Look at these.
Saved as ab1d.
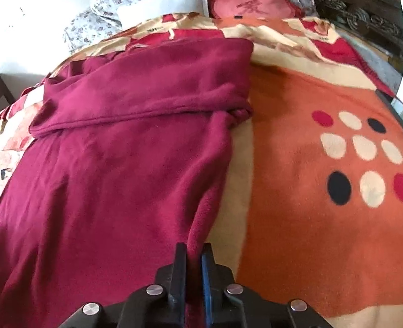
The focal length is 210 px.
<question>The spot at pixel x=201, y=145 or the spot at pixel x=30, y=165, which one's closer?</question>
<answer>The spot at pixel x=201, y=145</answer>
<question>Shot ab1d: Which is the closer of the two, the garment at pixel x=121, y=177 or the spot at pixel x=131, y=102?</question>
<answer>The garment at pixel x=121, y=177</answer>
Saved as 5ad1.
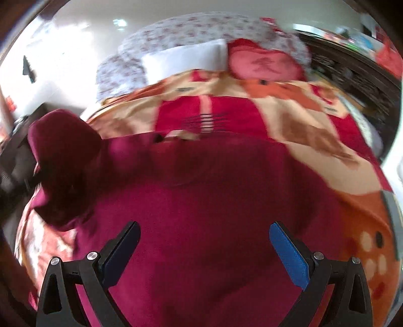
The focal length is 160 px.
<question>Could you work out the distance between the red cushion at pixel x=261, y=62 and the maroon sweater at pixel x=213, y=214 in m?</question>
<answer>0.728 m</answer>
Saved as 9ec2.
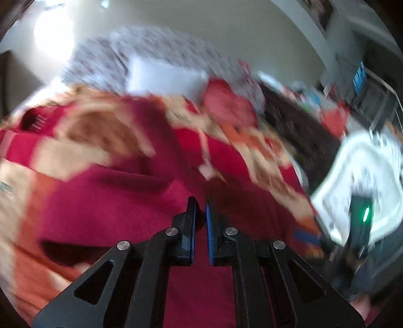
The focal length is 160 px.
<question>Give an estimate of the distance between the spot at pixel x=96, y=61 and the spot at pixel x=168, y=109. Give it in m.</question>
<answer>0.547 m</answer>
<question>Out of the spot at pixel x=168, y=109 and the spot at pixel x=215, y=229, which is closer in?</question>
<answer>The spot at pixel x=215, y=229</answer>
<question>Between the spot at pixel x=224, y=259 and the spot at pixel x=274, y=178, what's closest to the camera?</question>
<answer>The spot at pixel x=224, y=259</answer>
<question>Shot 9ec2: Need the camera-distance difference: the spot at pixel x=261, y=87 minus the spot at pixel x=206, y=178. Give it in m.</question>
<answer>0.939 m</answer>
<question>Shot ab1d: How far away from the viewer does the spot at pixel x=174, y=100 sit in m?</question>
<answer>0.214 m</answer>
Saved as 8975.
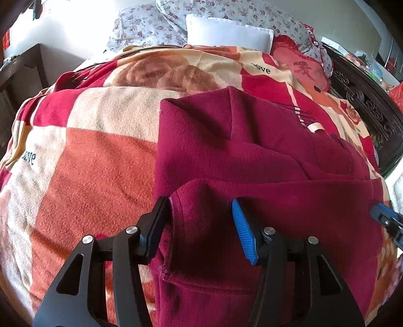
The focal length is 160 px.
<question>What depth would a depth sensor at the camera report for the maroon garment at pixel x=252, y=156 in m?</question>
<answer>0.114 m</answer>
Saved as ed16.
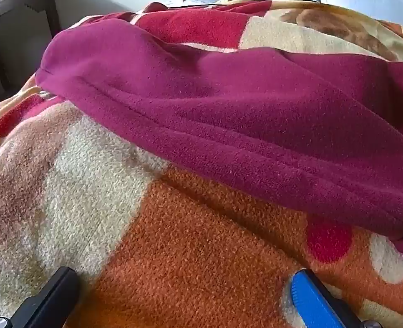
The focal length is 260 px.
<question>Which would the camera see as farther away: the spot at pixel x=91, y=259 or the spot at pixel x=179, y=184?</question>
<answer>The spot at pixel x=179, y=184</answer>
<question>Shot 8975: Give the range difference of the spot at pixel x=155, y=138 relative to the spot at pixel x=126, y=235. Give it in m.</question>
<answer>0.071 m</answer>
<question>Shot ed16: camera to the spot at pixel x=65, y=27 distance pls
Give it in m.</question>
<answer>1.242 m</answer>
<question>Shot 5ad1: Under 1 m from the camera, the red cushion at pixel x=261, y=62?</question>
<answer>Yes</answer>
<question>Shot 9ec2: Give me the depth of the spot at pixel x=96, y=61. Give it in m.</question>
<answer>0.515 m</answer>
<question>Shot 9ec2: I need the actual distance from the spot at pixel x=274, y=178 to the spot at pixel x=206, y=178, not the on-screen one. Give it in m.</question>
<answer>0.348 m</answer>
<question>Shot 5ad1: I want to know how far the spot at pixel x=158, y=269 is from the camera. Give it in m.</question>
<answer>0.155 m</answer>
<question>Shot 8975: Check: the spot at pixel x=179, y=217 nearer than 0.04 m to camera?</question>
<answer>No</answer>
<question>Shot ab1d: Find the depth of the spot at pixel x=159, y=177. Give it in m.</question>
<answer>0.166 m</answer>
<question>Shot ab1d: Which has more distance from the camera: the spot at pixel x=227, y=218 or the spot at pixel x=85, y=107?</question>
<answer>The spot at pixel x=85, y=107</answer>
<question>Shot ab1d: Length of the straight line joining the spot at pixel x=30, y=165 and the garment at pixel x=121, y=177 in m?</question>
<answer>0.199 m</answer>
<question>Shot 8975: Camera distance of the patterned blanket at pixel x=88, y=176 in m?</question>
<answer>0.127 m</answer>
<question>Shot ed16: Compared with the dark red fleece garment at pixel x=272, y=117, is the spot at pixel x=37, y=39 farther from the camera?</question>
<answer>Yes</answer>
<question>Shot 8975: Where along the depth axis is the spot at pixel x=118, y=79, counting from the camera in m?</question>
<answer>0.196 m</answer>
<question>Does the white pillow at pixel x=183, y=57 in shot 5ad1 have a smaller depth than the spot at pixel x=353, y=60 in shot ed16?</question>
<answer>No</answer>
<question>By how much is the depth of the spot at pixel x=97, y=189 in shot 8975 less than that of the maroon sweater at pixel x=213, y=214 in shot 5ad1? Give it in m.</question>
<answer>0.050 m</answer>
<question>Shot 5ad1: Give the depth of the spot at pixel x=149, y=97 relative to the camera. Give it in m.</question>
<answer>0.370 m</answer>
